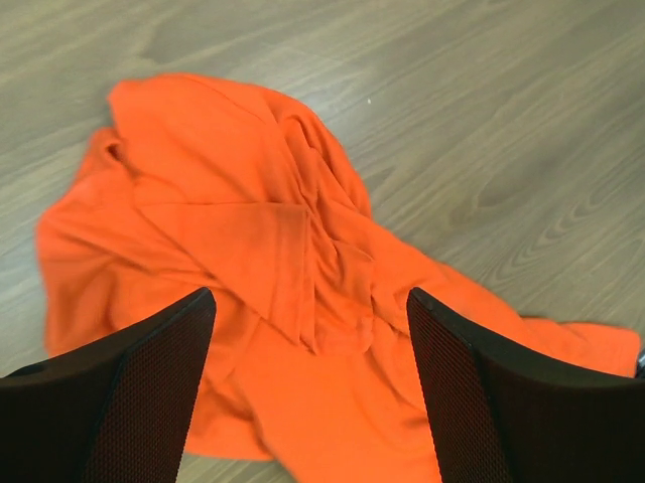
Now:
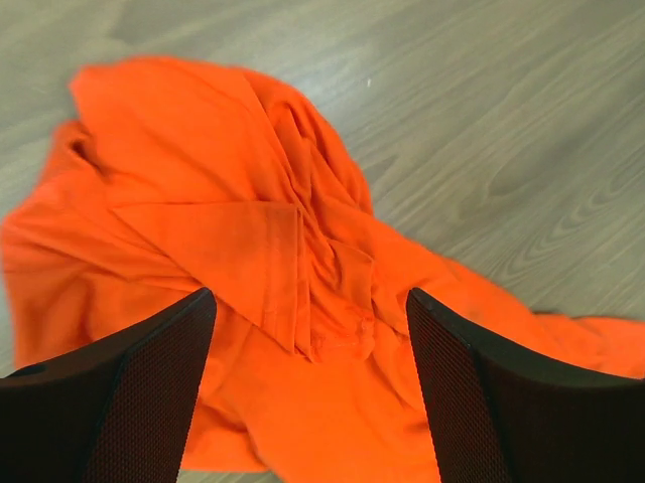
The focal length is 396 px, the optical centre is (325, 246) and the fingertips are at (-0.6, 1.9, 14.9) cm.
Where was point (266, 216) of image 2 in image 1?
[276, 216]
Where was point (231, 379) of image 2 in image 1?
[240, 368]
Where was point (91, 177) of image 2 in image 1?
[121, 178]
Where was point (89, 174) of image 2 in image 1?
[119, 175]
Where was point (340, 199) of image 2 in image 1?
[342, 204]
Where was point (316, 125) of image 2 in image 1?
[323, 137]
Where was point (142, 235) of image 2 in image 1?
[164, 232]
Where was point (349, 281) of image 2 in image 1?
[350, 279]
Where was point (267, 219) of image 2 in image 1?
[277, 219]
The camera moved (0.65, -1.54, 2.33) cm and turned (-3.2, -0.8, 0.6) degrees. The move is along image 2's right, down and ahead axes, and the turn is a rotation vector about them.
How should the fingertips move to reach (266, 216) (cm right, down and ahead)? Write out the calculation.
In image 1: (276, 216)
Lens distortion: small
Without the rotation = (276, 216) rotated by (3.2, 0.8, -0.6) degrees = (281, 194)
Shift in y = 194 - 216 = -22 px
Pixels from centre = 194 - 246 = -52 px
Depth = (focal length * move down - pixels from centre * move ahead) / shift = (396 * (-1.54) - (-52) * 2.33) / (-22) = (-609.84 - (-121.16)) / (-22) = -488.68 / (-22) = 22.2 cm
Right of the camera = (x - centre x) * depth / focal length = (266 - 325) * 22.2 / 396 = -3.3 cm
Down from the camera = (y - centre y) * depth / focal length = (216 - 246) * 22.2 / 396 = -1.7 cm
From the fingertips = (right, down, depth) - fingertips = (-3.3, -1.7, 22.2) - (-0.6, 1.9, 14.9) = (-2.7, -3.6, 7.3) cm
Between the fingers? no
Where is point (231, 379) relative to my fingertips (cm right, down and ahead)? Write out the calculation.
In image 1: (240, 368)
Lens distortion: small
Without the rotation = (240, 368) rotated by (3.2, 0.8, -0.6) degrees = (248, 345)
Shift in y = 345 - 379 = -34 px
Pixels from centre = 345 - 246 = 99 px
Depth = (focal length * move down - pixels from centre * move ahead) / shift = (396 * (-1.54) - 99 * 2.33) / (-34) = (-609.84 - 230.67) / (-34) = -840.51 / (-34) = 24.7 cm
Right of the camera = (x - centre x) * depth / focal length = (231 - 325) * 24.7 / 396 = -5.9 cm
Down from the camera = (y - centre y) * depth / focal length = (379 - 246) * 24.7 / 396 = 8.3 cm
From the fingertips = (right, down, depth) - fingertips = (-5.9, 8.3, 24.7) - (-0.6, 1.9, 14.9) = (-5.3, 6.4, 9.8) cm
Between the fingers? no
